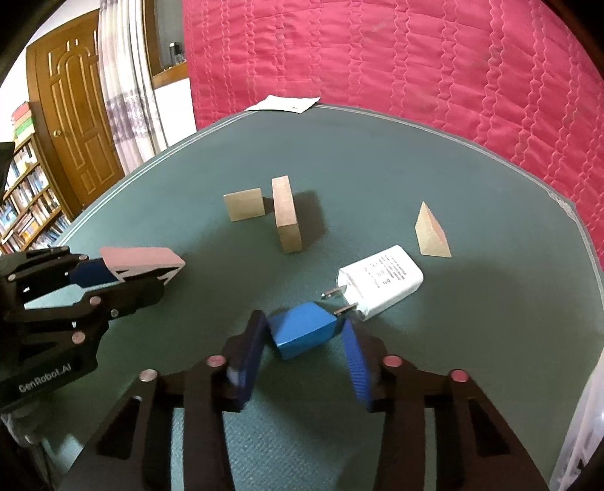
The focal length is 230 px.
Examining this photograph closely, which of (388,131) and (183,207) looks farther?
(388,131)

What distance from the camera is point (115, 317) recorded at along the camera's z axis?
0.093 m

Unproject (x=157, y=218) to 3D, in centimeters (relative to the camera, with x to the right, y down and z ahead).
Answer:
(-15.0, -3.9, 20.6)

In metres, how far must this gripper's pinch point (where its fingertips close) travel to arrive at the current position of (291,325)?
0.021

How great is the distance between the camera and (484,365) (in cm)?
10.0

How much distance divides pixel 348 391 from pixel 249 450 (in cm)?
6.0

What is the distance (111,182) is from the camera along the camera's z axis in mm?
1584

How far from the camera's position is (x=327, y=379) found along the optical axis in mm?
109

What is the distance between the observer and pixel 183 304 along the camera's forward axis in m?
0.141

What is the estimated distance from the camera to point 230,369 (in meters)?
0.074

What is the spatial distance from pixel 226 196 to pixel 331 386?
150 mm

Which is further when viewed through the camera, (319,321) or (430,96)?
(430,96)

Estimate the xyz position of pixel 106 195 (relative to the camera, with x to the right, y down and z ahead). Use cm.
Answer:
(-30.4, -9.3, 25.6)

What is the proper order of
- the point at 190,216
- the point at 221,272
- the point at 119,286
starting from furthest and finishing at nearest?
the point at 190,216, the point at 221,272, the point at 119,286

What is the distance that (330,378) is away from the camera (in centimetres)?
10.9

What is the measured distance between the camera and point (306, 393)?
4.11 inches

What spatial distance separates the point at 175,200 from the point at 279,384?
0.699 ft

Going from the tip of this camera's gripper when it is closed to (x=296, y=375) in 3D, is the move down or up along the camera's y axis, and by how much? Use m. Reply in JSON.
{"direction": "down", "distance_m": 0.026}

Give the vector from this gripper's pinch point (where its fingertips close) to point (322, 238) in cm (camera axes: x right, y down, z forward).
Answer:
(1.4, -4.9, 4.4)

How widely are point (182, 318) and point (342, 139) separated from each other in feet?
0.960

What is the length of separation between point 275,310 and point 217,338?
39 millimetres

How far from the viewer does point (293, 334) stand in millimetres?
105

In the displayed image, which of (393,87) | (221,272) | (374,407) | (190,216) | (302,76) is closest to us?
(374,407)

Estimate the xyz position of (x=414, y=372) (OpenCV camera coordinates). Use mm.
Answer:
(39, 41, 67)

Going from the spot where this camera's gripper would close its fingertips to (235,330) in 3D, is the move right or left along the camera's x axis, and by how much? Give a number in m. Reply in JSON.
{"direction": "left", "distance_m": 0.041}

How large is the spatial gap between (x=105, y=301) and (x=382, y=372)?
0.134m

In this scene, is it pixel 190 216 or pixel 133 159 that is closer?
pixel 190 216
